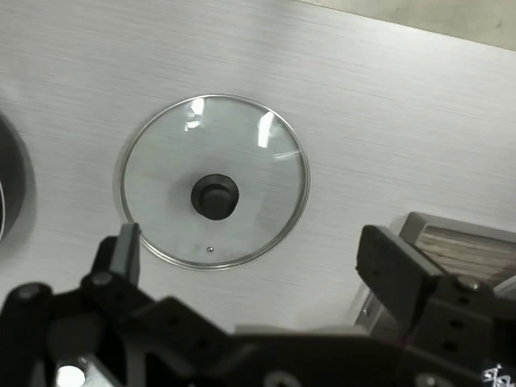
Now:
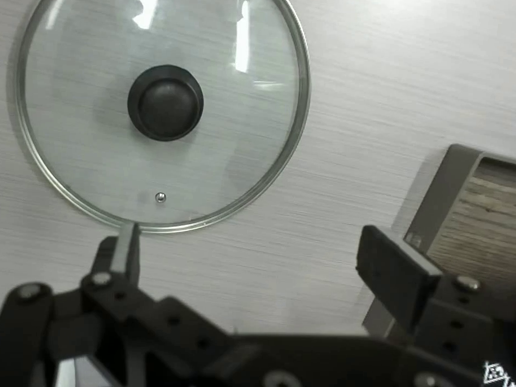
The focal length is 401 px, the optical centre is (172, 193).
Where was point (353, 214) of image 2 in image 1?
[345, 258]
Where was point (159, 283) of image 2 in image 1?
[202, 303]
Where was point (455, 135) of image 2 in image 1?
[413, 206]
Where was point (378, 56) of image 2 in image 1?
[357, 158]
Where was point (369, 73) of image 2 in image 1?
[351, 168]
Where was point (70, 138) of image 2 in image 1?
[151, 212]
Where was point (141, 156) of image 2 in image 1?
[197, 221]
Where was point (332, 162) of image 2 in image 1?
[327, 224]
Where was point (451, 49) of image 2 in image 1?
[408, 153]
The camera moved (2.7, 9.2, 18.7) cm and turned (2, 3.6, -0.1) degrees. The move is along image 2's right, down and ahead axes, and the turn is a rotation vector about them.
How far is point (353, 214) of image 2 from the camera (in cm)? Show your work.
Match in image 1: (345, 258)
Lens distortion: small
With the camera's turn undone = (345, 258) rotated by (-2, -3.6, 0.1) degrees = (317, 271)
Disparity in y = 271 - 214 = 57 px
Pixels from centre = 271 - 193 = 78 px
Depth = (focal length × move down - pixels from centre × move ahead) / disparity = (401 × 9.2 - 78 × 18.7) / 57 = (3689.2 - 1458.6) / 57 = 2230.6 / 57 = 39.1 cm
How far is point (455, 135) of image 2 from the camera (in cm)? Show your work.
Match in image 1: (413, 206)
Lens distortion: small
With the camera's turn undone = (413, 206) rotated by (-2, -3.6, 0.1) degrees = (380, 220)
Disparity in y = 220 - 135 = 85 px
Pixels from centre = 220 - 193 = 27 px
Depth = (focal length × move down - pixels from centre × move ahead) / disparity = (401 × 9.2 - 27 × 18.7) / 85 = (3689.2 - 504.9) / 85 = 3184.3 / 85 = 37.5 cm
